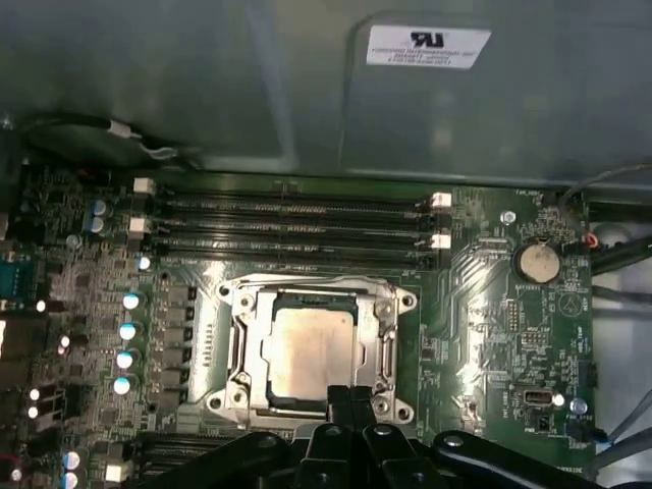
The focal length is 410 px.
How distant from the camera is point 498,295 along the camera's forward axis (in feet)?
0.681

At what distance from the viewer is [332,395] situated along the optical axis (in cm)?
14.6

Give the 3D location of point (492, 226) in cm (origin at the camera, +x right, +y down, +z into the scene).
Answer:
(8.9, -1.2, 21.2)

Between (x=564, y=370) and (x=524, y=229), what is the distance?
0.243 ft

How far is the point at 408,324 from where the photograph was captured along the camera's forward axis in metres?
0.206

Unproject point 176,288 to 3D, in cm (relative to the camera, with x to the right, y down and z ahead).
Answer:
(-7.3, 2.0, 20.2)

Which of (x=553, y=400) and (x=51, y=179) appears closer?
(x=553, y=400)

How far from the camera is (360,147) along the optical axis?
17.9 cm

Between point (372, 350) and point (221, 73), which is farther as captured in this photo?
point (372, 350)

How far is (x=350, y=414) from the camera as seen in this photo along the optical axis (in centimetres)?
13.2

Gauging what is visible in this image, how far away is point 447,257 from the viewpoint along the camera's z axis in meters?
0.193

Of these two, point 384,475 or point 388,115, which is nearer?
point 384,475

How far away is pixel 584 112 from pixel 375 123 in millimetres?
72

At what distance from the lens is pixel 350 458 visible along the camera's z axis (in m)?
0.101

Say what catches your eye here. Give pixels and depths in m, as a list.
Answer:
- cpu cover (387,347): 0.198 m

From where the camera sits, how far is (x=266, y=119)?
0.159 m

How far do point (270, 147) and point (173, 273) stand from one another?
8.3 cm

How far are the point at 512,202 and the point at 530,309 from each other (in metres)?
0.057
